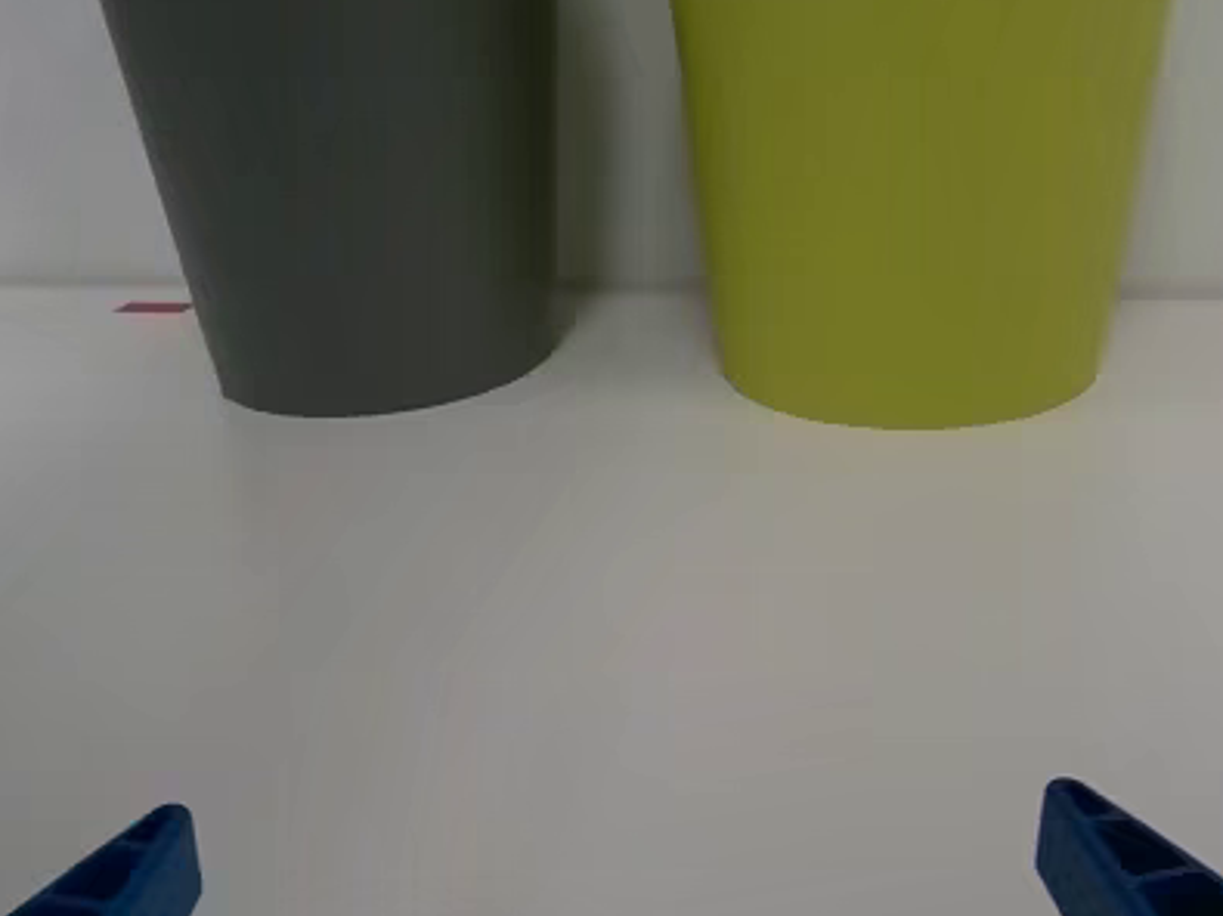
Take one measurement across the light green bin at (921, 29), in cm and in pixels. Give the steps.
Real size ≈ 16.7 cm
Edge pixels: (687, 104), (1163, 37)
Size in pixels = √((1163 − 687)² + (104 − 37)²) = 481 px
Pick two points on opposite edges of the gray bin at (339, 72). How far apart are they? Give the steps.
Real size ≈ 16.5 cm
Edge pixels: (134, 100), (552, 100)
Size in pixels = 552 − 134 = 418 px
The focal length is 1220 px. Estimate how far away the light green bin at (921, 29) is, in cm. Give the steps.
Distance from the camera = focal length × real size / size in pixels = 1220 × 16.7 / 481 = 42.4 cm
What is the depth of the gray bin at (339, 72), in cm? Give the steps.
Distance from the camera = focal length × real size / size in pixels = 1220 × 16.5 / 418 = 48.2 cm
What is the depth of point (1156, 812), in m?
0.259
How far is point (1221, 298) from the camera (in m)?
0.573
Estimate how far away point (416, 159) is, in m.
0.464
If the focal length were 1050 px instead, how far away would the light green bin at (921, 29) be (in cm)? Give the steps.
Distance from the camera = focal length × real size / size in pixels = 1050 × 16.7 / 481 = 36.5 cm
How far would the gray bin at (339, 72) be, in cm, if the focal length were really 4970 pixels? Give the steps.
Distance from the camera = focal length × real size / size in pixels = 4970 × 16.5 / 418 = 196.2 cm
